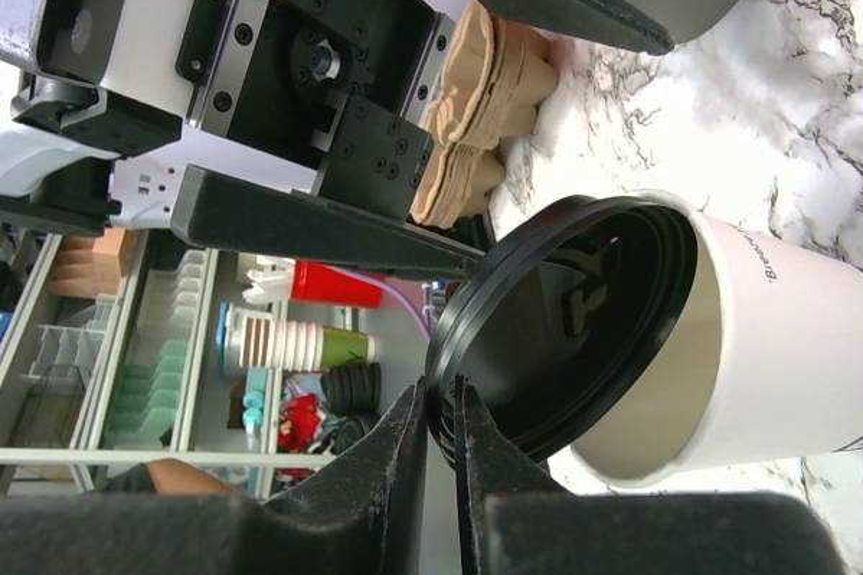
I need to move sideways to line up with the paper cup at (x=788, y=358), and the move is 0.089 m to the right.
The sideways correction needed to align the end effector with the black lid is 0.040 m to the right.
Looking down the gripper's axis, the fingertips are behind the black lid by 0.038 m.
